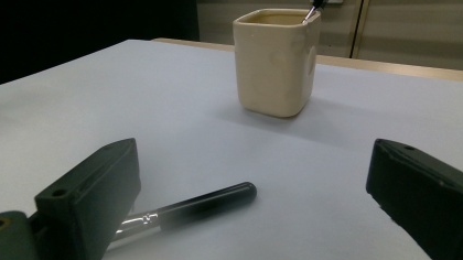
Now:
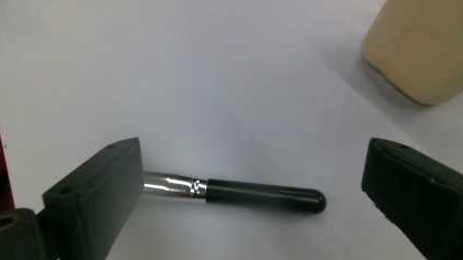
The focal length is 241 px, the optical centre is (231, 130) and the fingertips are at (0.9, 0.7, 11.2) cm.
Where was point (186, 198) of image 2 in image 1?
[142, 231]
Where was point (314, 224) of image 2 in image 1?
[256, 209]
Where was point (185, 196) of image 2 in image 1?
[141, 230]
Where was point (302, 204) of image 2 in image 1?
[241, 193]
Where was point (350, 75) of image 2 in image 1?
[239, 119]
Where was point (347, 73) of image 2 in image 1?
[237, 118]
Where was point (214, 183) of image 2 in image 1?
[165, 208]
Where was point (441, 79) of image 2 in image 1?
[285, 95]
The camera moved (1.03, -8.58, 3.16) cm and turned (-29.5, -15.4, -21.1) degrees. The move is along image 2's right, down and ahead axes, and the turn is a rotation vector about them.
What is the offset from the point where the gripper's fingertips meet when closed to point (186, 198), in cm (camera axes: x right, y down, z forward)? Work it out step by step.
In image 1: (142, 231)
Lens distortion: small
With the camera's turn undone = (142, 231) rotated by (29.5, 15.4, 21.1) degrees = (208, 78)
Disparity in y = 78 − 198 = -120 px
Pixels from centre = 78 − 130 = -52 px
Depth = (focal length × move down − pixels from centre × move ahead) ÷ disparity = (241 × (-8.58) − (-52) × 3.16) ÷ (-120) = (-2067.78 − (-164.32)) ÷ (-120) = -1903.46 ÷ (-120) = 15.9 cm
Right of the camera = (x − centre x) × depth ÷ focal length = (186 − 231) × 15.9 ÷ 241 = -3.0 cm
Down from the camera = (y − centre y) × depth ÷ focal length = (198 − 130) × 15.9 ÷ 241 = 4.5 cm
From the fingertips = (right, down, depth) − fingertips = (-3.0, 4.5, 15.9) − (0.9, 0.7, 11.2) = (-3.9, 3.8, 4.7) cm
Is that point where the fingertips would close? no
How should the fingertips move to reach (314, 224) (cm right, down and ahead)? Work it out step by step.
In image 1: (256, 209)
Lens distortion: small
With the camera's turn undone = (256, 209) rotated by (29.5, 15.4, 21.1) degrees = (314, 101)
Disparity in y = 101 − 224 = -123 px
Pixels from centre = 101 − 130 = -29 px
Depth = (focal length × move down − pixels from centre × move ahead) ÷ disparity = (241 × (-8.58) − (-29) × 3.16) ÷ (-123) = (-2067.78 − (-91.64)) ÷ (-123) = -1976.14 ÷ (-123) = 16.1 cm
Right of the camera = (x − centre x) × depth ÷ focal length = (314 − 231) × 16.1 ÷ 241 = 5.5 cm
Down from the camera = (y − centre y) × depth ÷ focal length = (224 − 130) × 16.1 ÷ 241 = 6.3 cm
From the fingertips = (right, down, depth) − fingertips = (5.5, 6.3, 16.1) − (0.9, 0.7, 11.2) = (4.6, 5.6, 4.9) cm
Is that point where the fingertips would close? no
